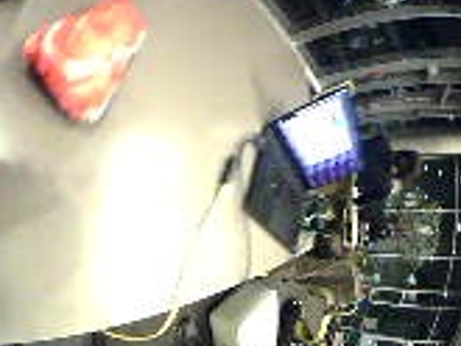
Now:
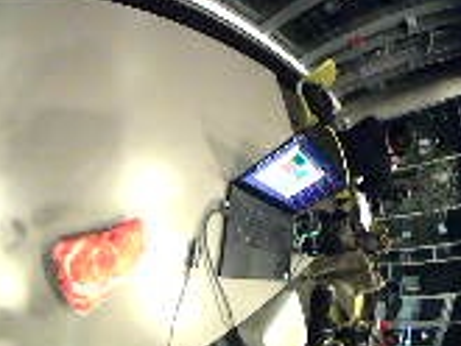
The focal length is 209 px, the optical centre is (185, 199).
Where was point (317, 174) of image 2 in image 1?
[346, 143]
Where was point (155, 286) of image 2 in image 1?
[183, 185]
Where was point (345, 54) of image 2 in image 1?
[359, 86]
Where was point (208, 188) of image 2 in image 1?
[246, 118]
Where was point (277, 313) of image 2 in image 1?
[255, 308]
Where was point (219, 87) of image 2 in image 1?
[265, 46]
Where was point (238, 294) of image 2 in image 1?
[255, 243]
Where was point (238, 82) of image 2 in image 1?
[279, 53]
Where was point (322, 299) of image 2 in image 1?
[292, 311]
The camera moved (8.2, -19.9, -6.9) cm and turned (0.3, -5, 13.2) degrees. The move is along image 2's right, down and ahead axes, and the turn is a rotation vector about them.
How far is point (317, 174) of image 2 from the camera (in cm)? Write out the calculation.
Match in image 1: (346, 143)
Lens distortion: too large to triangulate
Depth by eye ~ 54.5 cm
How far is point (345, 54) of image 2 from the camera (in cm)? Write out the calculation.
Match in image 1: (359, 86)
Lens distortion: too large to triangulate
Depth by eye ~ 236.5 cm
